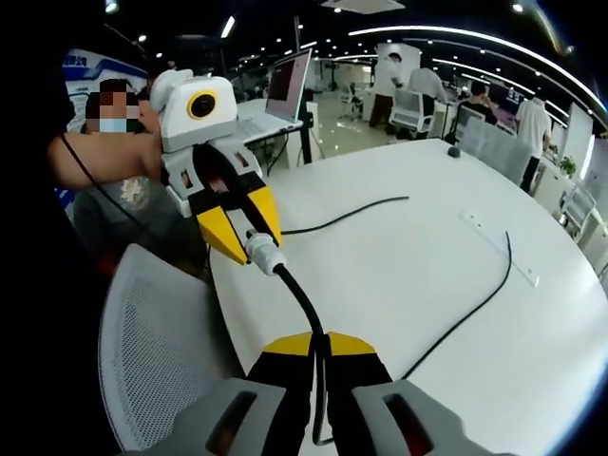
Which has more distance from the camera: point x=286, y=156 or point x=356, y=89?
Point x=356, y=89.

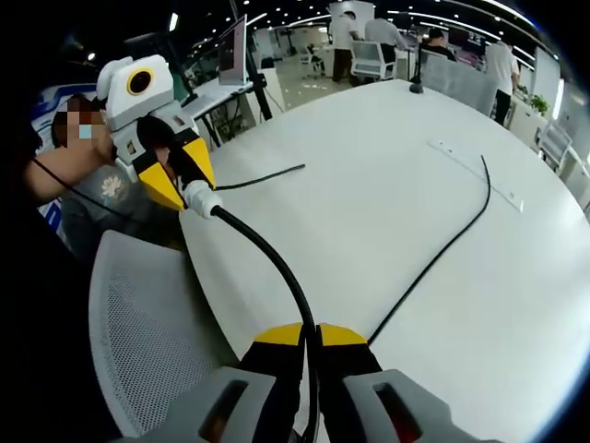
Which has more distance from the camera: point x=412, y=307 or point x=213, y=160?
Point x=213, y=160.

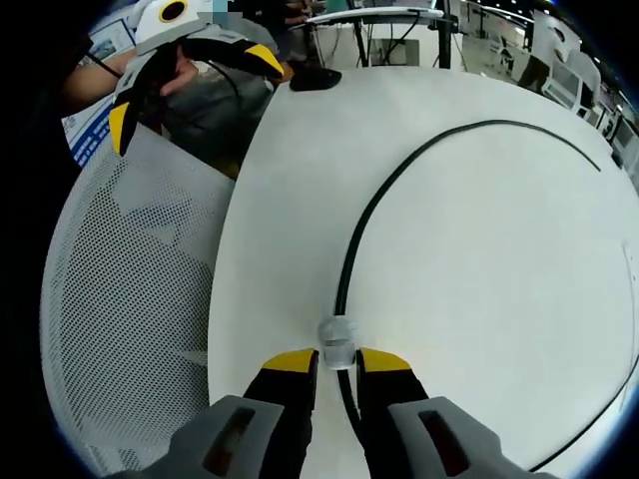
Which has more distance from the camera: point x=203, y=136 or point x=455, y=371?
Point x=203, y=136.

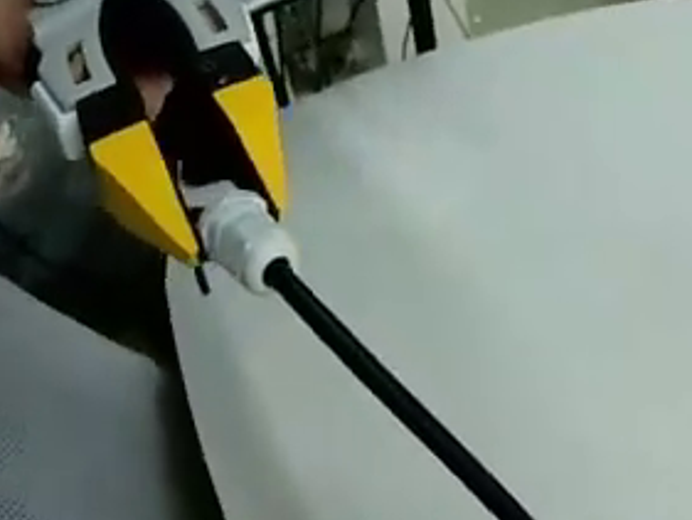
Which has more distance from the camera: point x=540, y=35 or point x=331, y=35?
Point x=331, y=35.

